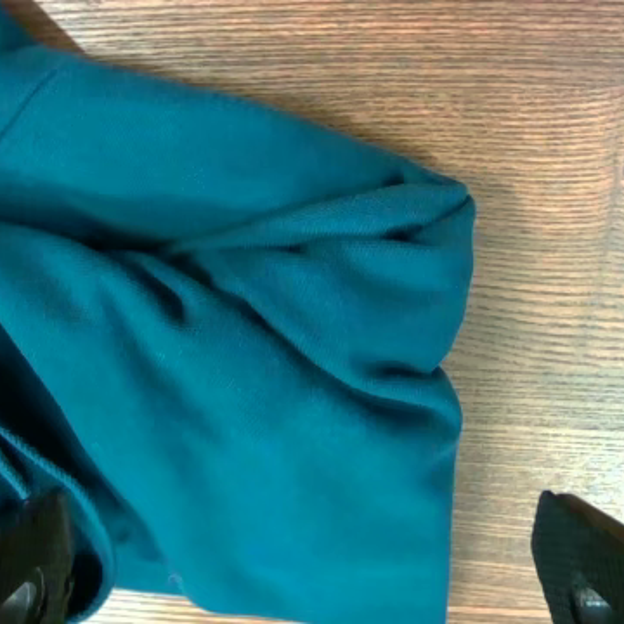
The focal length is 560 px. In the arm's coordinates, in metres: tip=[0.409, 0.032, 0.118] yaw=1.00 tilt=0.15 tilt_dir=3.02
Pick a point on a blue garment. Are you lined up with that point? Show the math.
Blue garment: at (118, 283)
Going straight down, the gripper lands at: (333, 345)
Offset right in the picture ≈ -0.070 m
Offset up in the picture ≈ 0.015 m
Picture right, in the arm's axes = (cos(yaw), sin(yaw)) = (cos(1.00), sin(1.00)) = (0.540, 0.841)
Picture up, in the arm's axes = (-sin(yaw), cos(yaw)) = (-0.841, 0.540)
Move = offset right · picture right + offset up · picture up = -0.070 · (0.540, 0.841) + 0.015 · (-0.841, 0.540) = (-0.050, -0.051) m
Goal = tip + move = (0.409, 0.032) + (-0.050, -0.051) = (0.359, -0.019) m
Distance to move = √((-0.050)² + (-0.051)²) = 0.071 m
Lined up (within 0.02 m)? 0.071 ≥ 0.02, so no
